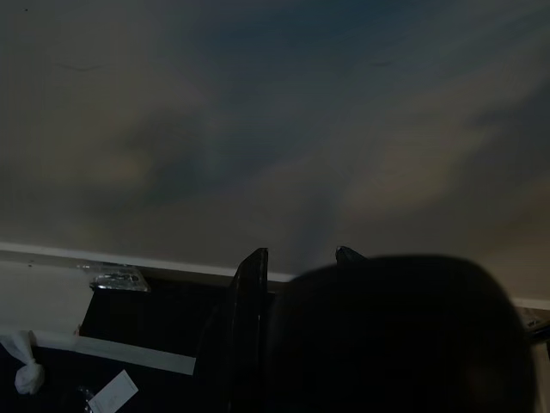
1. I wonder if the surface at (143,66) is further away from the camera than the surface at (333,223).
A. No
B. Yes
A
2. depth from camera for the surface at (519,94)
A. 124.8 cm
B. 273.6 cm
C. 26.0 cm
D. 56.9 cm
C
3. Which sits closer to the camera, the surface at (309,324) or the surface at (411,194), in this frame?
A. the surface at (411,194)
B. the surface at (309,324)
B
